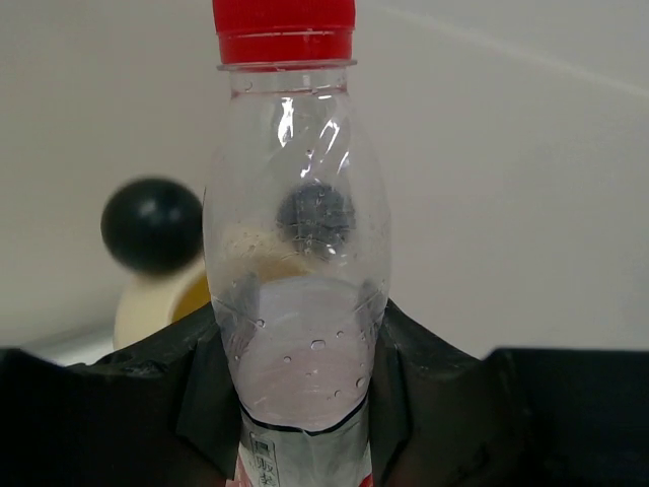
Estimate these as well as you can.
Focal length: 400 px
How far off is the surface at <25, 258> from the surface at <472, 193>?

It's about 23.2 inches.

The surface at <439, 48> from the surface at <61, 301>, distance?

Somewhere around 25.1 inches.

Please give distance of the surface at <431, 446> from the surface at <62, 320>.

Roughly 25.9 inches.

the depth at the surface at <135, 310>?

Its depth is about 11.6 inches.

Range to the surface at <61, 301>?

Roughly 22.1 inches from the viewpoint.

Is the camera more than 60 inches away from the surface at <62, 320>? Write 1 for yes and 0 for no.

0

In this picture, how far from the camera is the surface at <431, 446>?

2.4 inches, roughly.

